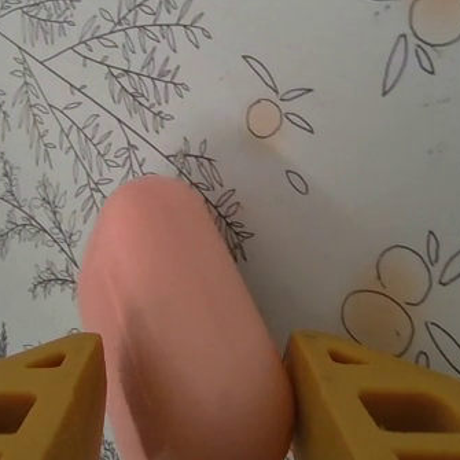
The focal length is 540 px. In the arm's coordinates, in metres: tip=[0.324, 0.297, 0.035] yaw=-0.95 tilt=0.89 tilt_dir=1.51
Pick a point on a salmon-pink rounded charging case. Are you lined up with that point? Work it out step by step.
Salmon-pink rounded charging case: at (180, 343)
Spot straight below the gripper: (197, 359)
Offset right in the image ≈ 0.000 m
Offset up in the image ≈ 0.004 m
Image right, in the arm's axes = (cos(yaw), sin(yaw)) = (cos(-0.95), sin(-0.95)) = (0.582, -0.813)
Image up, in the arm's axes = (-sin(yaw), cos(yaw)) = (0.813, 0.582)
Move = offset right · image right + offset up · image up = 0.000 · (0.582, -0.813) + 0.004 · (0.813, 0.582) = (0.003, 0.002) m
Target = tip + move = (0.324, 0.297) + (0.003, 0.002) = (0.327, 0.299) m
Distance to move = √(0.003² + 0.002²) = 0.004 m
Lined up (within 0.02 m)? 0.004 < 0.02, so yes
